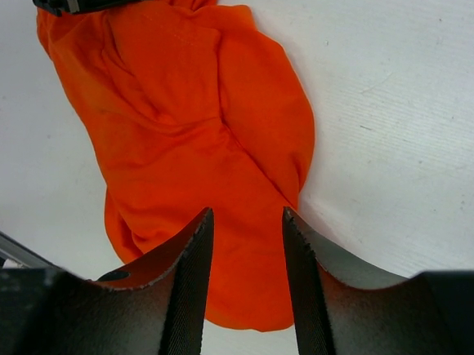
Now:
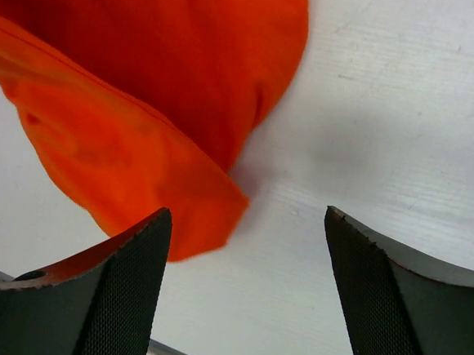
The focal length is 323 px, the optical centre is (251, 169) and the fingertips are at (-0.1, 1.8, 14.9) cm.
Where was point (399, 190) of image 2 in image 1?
[400, 222]
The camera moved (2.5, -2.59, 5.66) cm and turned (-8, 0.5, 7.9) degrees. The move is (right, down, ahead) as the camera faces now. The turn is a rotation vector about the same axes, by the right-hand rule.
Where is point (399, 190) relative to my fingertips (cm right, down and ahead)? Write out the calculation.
In image 1: (400, 222)
Lens distortion: small
With the camera's turn undone = (400, 222) rotated by (8, -0.5, -7.9) degrees = (398, 156)
Parallax in y = 156 - 190 = -34 px
Pixels from centre = 156 - 169 = -13 px
Depth = (focal length × move down - pixels from centre × move ahead) / parallax = (323 × (-2.59) - (-13) × 5.66) / (-34) = (-836.57 - (-73.58)) / (-34) = -762.99 / (-34) = 22.4 cm
Right of the camera = (x - centre x) × depth / focal length = (399 - 251) × 22.4 / 323 = 10.3 cm
Down from the camera = (y - centre y) × depth / focal length = (190 - 169) × 22.4 / 323 = 1.5 cm
From the fingertips = (right, down, depth) - fingertips = (10.3, 1.5, 22.4) - (-0.1, 1.8, 14.9) = (10.4, -0.3, 7.5) cm
Would the fingertips close on that exact spot? no
